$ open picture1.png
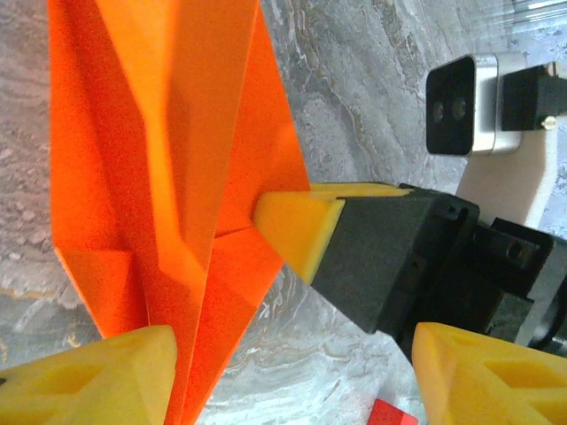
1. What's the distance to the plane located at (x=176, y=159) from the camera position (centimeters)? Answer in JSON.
{"result_cm": 11.2}
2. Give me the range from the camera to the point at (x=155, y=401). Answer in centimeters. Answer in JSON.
{"result_cm": 8.1}
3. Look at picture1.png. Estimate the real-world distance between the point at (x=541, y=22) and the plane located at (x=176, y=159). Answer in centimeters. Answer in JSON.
{"result_cm": 77.5}
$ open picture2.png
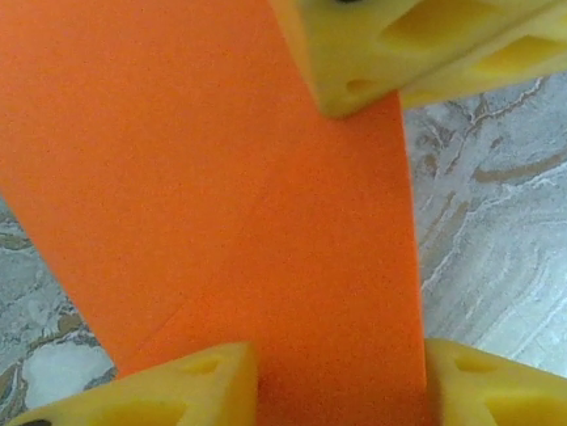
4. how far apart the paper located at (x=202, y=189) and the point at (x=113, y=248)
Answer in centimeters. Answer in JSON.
{"result_cm": 2.8}
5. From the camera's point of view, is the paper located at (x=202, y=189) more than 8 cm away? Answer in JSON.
{"result": true}
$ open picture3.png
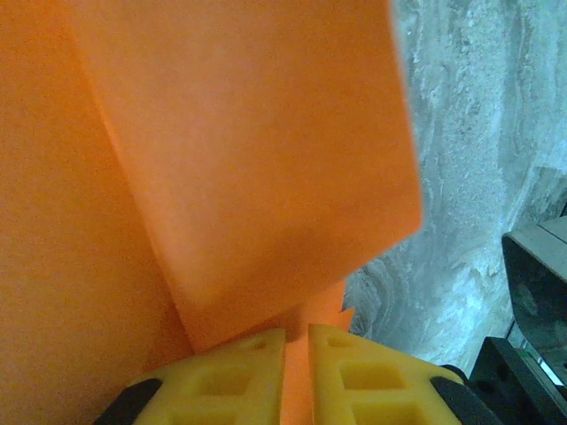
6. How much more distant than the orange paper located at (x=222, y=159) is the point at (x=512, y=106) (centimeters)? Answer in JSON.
{"result_cm": 10.0}
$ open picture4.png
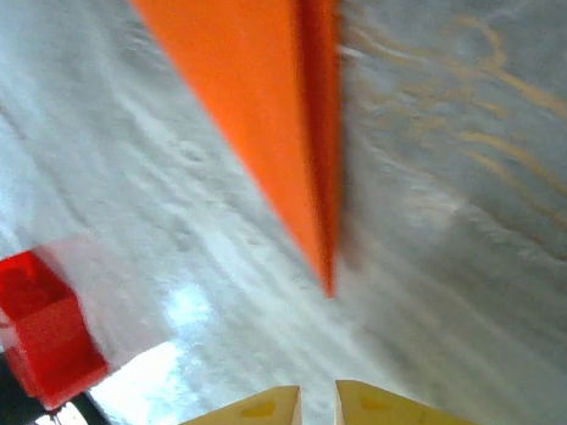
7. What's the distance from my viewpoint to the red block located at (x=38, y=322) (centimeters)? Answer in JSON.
{"result_cm": 24.3}
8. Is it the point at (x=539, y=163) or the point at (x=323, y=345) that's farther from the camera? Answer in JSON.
{"result": "point at (x=323, y=345)"}
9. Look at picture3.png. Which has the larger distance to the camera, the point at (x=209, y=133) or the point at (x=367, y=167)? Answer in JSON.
{"result": "point at (x=367, y=167)"}
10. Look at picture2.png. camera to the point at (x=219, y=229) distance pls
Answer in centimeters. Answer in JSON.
{"result_cm": 10.2}
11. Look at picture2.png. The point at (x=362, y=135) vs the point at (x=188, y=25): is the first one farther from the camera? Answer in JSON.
{"result": false}
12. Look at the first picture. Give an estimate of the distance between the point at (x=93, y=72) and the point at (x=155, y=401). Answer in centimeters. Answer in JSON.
{"result_cm": 10.1}
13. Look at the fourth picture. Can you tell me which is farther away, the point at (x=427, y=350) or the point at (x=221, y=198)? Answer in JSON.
{"result": "point at (x=221, y=198)"}
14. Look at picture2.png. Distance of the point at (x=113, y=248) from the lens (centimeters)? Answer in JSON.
{"result_cm": 11.7}
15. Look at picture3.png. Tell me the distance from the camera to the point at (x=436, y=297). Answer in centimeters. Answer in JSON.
{"result_cm": 18.0}
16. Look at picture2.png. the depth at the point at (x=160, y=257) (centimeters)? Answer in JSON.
{"result_cm": 11.0}
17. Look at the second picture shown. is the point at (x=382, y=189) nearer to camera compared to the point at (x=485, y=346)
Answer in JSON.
{"result": true}
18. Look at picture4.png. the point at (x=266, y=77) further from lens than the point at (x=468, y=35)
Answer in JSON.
{"result": true}
